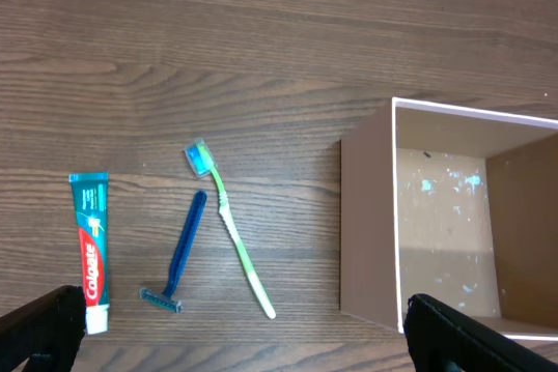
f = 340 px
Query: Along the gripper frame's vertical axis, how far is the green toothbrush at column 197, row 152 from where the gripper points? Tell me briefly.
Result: Shift 4.6 cm down.
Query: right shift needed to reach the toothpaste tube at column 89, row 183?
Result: no
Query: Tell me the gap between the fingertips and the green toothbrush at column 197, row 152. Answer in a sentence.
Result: The Euclidean distance from the gripper fingertips to the green toothbrush at column 197, row 152 is 25.6 cm.
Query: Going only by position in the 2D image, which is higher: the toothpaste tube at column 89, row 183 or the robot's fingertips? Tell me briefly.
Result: In the 2D image, the toothpaste tube at column 89, row 183 appears higher than the robot's fingertips.
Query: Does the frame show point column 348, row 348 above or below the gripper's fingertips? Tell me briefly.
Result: In the frame, point column 348, row 348 is below the gripper's fingertips.
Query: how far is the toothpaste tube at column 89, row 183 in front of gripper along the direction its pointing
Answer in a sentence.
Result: Along the tool axis, the toothpaste tube at column 89, row 183 sits beyond the tool tip by 21.7 cm.
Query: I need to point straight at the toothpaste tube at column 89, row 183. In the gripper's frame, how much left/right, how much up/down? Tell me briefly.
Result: It's 14.6 cm left and 6.6 cm down.
